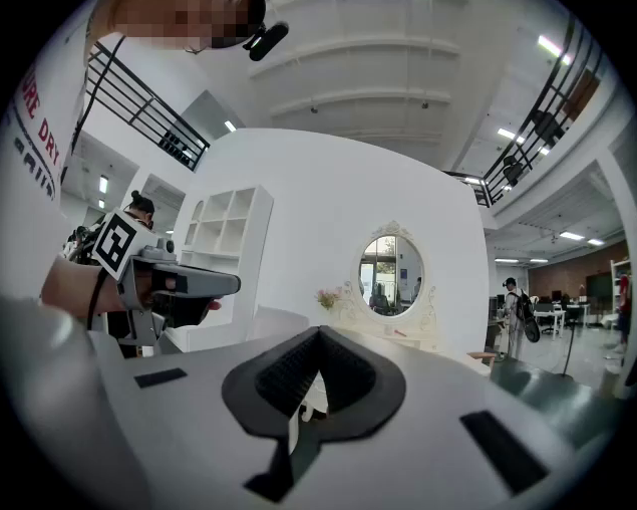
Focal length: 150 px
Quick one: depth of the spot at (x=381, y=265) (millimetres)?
Approx. 1046 millimetres

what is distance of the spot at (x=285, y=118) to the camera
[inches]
Approx. 139.4 inches

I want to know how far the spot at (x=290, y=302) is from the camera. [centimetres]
Approx. 115.2 centimetres

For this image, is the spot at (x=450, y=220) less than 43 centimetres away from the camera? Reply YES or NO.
NO

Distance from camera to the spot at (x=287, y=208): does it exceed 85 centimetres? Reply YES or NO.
YES

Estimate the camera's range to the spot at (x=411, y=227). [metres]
Approx. 1.010 metres

